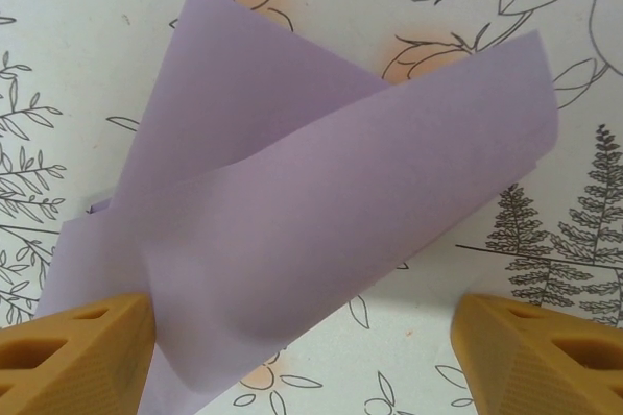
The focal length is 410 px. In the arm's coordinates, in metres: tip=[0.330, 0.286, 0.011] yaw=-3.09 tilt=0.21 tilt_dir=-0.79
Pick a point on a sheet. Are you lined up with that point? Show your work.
Sheet: at (315, 217)
Where the gripper would land: (308, 313)
Offset right in the image ≈ 0.002 m
Offset up in the image ≈ 0.027 m
Image right, in the arm's axes = (cos(yaw), sin(yaw)) = (cos(-3.09), sin(-3.09)) = (-0.999, -0.052)
Image up, in the arm's axes = (-sin(yaw), cos(yaw)) = (0.052, -0.999)
Move = offset right · image right + offset up · image up = 0.002 · (-0.999, -0.052) + 0.027 · (0.052, -0.999) = (-0.001, -0.027) m
Target = tip + move = (0.330, 0.286) + (-0.001, -0.027) = (0.329, 0.259) m
Length of the move = √((-0.001)² + (-0.027)²) = 0.027 m
Lined up (within 0.02 m)? 0.027 ≥ 0.02, so no
